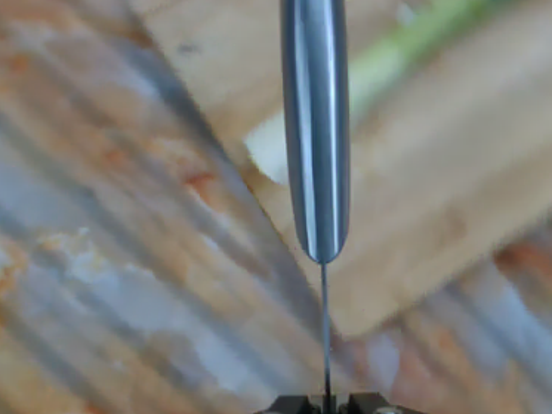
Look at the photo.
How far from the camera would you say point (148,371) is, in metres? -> Roughly 0.410m.
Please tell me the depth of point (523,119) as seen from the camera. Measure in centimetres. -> 40.4cm or so.
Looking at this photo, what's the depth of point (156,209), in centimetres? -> It's about 40.8cm away.
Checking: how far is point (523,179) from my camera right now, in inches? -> Its depth is about 15.9in.
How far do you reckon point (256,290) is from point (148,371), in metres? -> They're about 0.081m apart.
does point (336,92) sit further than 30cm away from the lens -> No.
